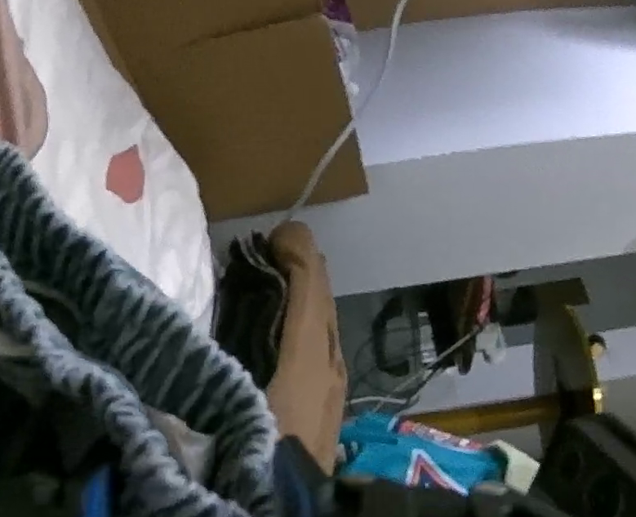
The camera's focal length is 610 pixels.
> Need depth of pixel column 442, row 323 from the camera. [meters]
I'd estimate 1.19 meters.
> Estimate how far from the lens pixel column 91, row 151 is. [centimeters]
Roughly 39 centimeters.
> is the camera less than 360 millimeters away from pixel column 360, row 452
No.
